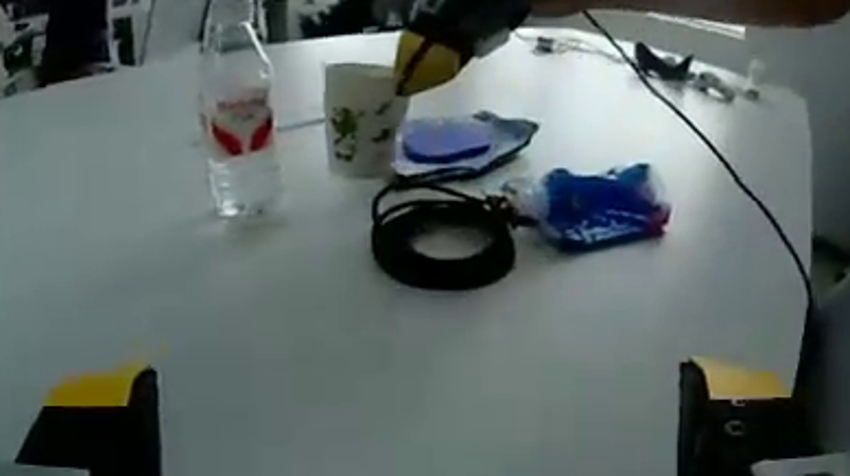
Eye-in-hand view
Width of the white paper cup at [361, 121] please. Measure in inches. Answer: Roughly 2.2 in
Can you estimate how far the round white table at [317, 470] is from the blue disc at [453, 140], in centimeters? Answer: Roughly 38.8 cm
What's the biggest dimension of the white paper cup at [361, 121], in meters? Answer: Roughly 0.085 m
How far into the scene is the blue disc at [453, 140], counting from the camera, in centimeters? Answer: Roughly 51.0 cm
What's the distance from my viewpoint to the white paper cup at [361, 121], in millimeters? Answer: Roughly 331 mm
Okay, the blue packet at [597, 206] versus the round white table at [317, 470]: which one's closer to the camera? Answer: The round white table
